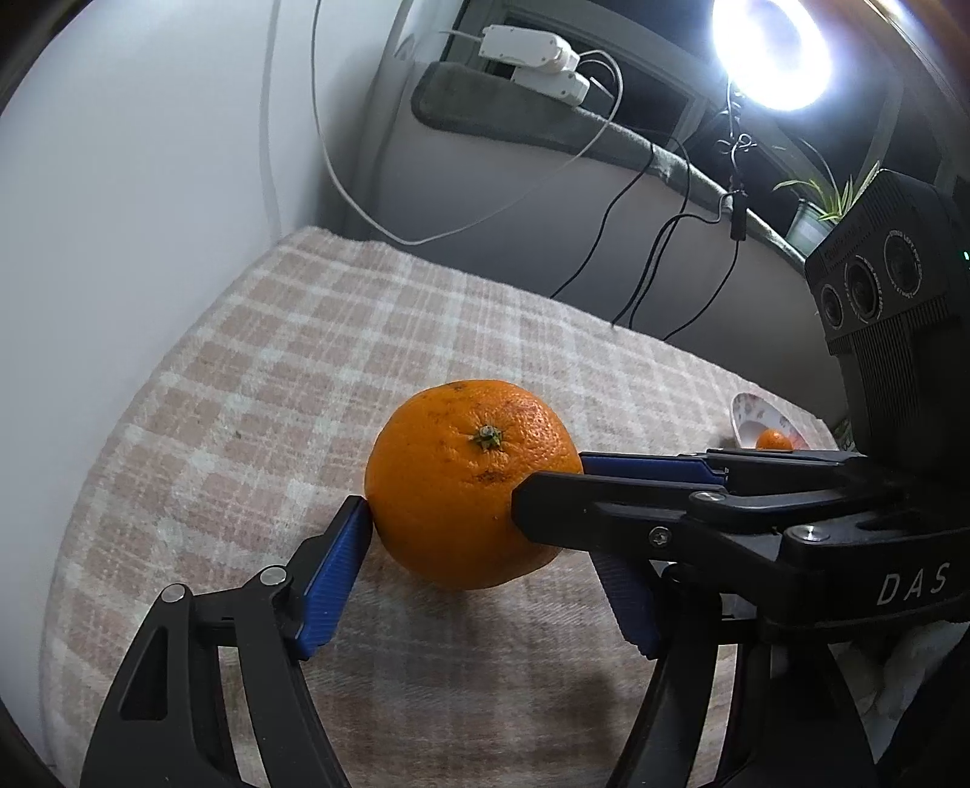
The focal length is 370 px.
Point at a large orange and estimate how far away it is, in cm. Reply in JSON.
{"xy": [453, 453], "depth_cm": 10.4}
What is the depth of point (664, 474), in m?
0.12
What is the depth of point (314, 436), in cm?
17.0
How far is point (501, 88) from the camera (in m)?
0.32
